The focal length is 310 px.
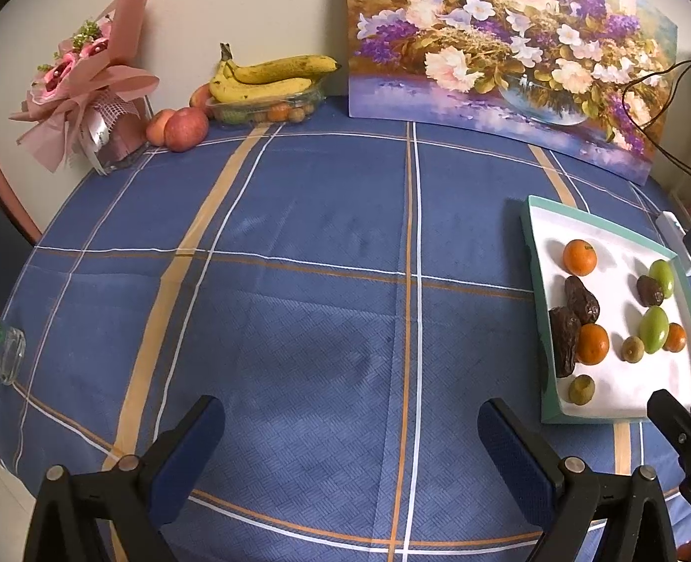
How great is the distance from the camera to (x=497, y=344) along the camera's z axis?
218mm

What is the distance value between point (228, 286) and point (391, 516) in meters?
0.225

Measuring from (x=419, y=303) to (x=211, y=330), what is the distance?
17.3cm

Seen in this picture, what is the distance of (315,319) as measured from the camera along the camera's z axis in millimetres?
237

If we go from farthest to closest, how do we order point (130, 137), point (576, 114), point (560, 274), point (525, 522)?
point (130, 137)
point (576, 114)
point (560, 274)
point (525, 522)

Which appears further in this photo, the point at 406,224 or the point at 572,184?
the point at 572,184

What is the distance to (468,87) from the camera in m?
0.358

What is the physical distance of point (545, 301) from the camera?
0.208 m

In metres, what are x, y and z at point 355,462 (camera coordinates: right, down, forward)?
(0.007, 0.119, 0.176)

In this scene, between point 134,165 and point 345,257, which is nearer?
point 345,257

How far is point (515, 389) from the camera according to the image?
0.197 metres

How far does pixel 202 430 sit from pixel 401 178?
0.317 metres

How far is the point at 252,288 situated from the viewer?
255mm

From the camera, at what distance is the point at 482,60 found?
0.323 m

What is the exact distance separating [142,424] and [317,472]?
0.485 ft

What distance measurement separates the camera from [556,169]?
0.351 metres

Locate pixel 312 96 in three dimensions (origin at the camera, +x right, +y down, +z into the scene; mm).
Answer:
(-50, -284, 405)

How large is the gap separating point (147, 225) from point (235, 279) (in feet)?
0.553

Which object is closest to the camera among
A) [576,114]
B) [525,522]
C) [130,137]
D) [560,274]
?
[525,522]

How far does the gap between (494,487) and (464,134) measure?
44.1 centimetres

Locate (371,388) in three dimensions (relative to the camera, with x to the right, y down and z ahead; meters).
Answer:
(0.018, 0.075, 0.205)

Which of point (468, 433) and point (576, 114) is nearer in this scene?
point (468, 433)

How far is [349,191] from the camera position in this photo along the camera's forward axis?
31.8cm
